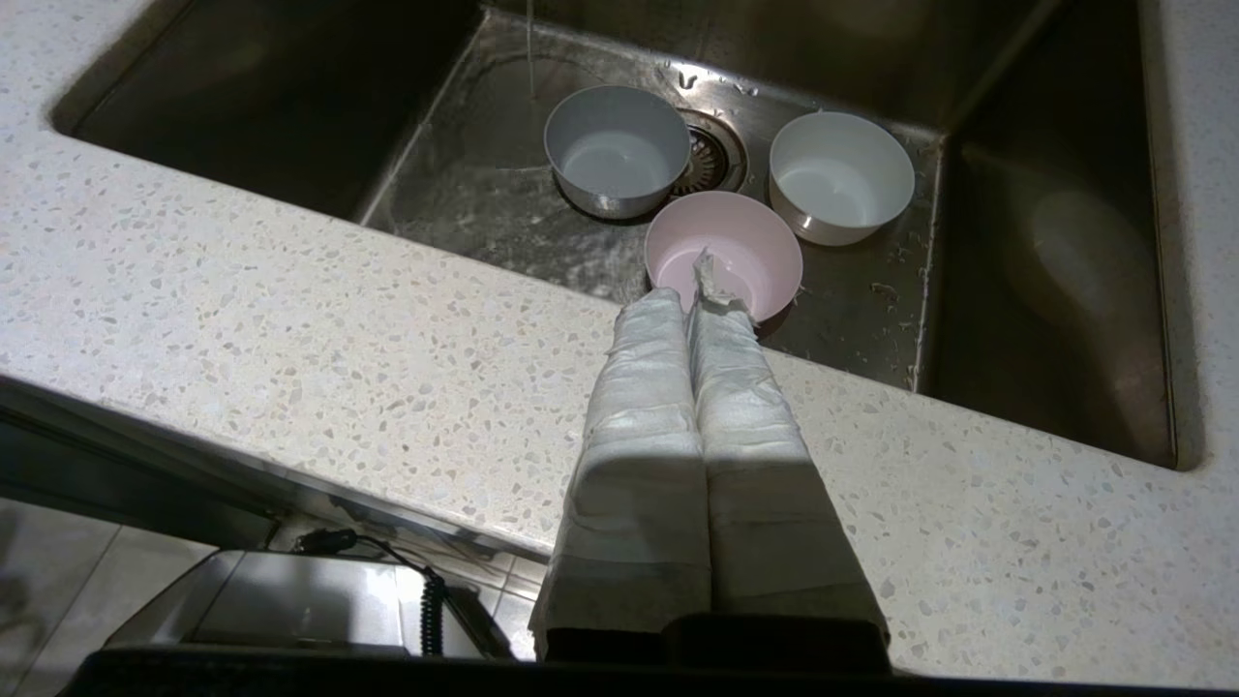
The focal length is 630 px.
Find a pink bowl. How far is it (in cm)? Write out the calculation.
Pixel: (720, 221)
Opposite edges: (646, 242), (801, 265)
Size in pixels = √((801 - 646)² + (265 - 242)²) = 157 px
Real size ≈ 12.6 cm
Distance from the camera = focal length · real size / size in pixels = 630 · 12.6 / 157 = 50.6 cm
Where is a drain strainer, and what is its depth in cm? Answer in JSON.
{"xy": [716, 167], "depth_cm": 57.7}
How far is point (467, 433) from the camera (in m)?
0.212
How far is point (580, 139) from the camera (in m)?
0.562
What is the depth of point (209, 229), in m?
0.240
